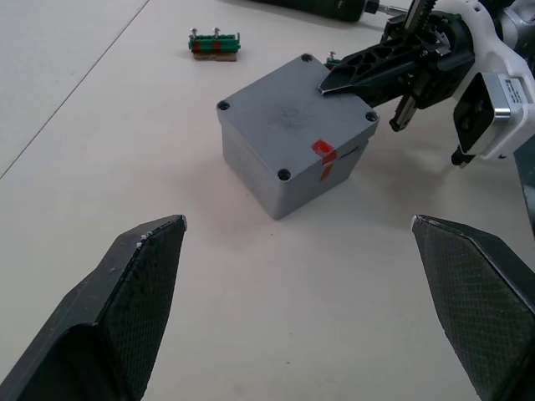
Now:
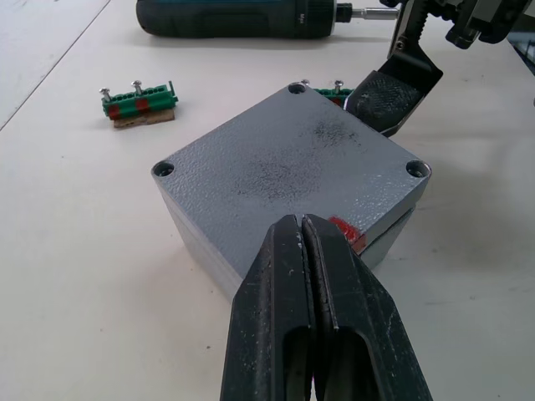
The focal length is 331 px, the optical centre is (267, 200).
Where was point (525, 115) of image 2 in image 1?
hidden
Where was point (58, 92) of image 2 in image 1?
[152, 23]
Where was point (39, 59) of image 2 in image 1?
out of view
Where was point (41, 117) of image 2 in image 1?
[141, 40]
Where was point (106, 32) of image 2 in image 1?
out of view
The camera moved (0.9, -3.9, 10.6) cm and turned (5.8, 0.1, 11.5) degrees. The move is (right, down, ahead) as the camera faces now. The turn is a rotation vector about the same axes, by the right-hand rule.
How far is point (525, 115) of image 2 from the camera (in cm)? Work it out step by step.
Match in image 1: hidden, so can't triangulate
Estimated depth ≈ 22.2 cm
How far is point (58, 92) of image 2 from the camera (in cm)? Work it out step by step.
Match in image 1: (152, 23)
Lens distortion: small
Corrected for the turn = (152, 23) rotated by (-5.8, -0.1, -11.5) degrees = (128, 89)
Parallax in x = 128 − 58 = 70 px
Pixels from centre = 128 − 267 = -139 px
Depth = (focal length × move right − pixels from centre × move ahead) / parallax = (331 × 0.9 − (-139) × 10.6) / 70 = (297.9 − (-1473.4)) / 70 = 1771.3 / 70 = 25.3 cm
